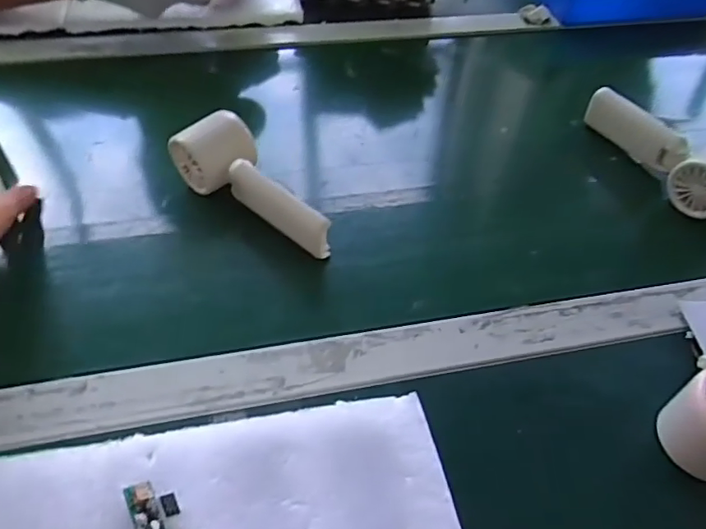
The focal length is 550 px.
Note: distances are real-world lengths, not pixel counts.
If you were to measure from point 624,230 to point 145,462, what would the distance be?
46.3 cm

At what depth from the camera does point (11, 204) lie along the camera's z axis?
434 mm

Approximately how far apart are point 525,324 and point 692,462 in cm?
13.4

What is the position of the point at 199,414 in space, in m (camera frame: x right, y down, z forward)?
(-0.099, 0.096, 0.356)

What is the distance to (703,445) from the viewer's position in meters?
0.321

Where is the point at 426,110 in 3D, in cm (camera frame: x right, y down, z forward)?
(11.2, -23.6, 84.2)

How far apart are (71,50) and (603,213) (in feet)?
2.013

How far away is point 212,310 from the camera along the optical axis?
1.336ft

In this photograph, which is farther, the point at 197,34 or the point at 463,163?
the point at 463,163

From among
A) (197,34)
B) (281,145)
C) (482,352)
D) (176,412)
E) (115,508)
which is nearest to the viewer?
(115,508)

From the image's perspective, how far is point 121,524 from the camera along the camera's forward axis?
286 millimetres

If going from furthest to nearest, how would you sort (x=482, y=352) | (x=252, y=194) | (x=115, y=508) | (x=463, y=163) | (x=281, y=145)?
1. (x=281, y=145)
2. (x=463, y=163)
3. (x=252, y=194)
4. (x=482, y=352)
5. (x=115, y=508)

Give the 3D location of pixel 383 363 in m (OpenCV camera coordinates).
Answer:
(0.021, 0.069, 0.383)

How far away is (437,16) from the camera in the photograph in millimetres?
745

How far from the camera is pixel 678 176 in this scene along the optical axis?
0.495 meters

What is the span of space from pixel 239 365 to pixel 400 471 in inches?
5.19

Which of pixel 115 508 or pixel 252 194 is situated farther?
pixel 252 194

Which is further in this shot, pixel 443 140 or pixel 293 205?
pixel 443 140

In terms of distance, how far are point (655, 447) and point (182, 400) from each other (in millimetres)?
311

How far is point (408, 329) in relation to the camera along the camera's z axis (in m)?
0.401

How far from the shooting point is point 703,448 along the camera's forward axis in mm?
322

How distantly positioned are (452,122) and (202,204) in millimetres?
456

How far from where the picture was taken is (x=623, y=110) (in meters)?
0.533
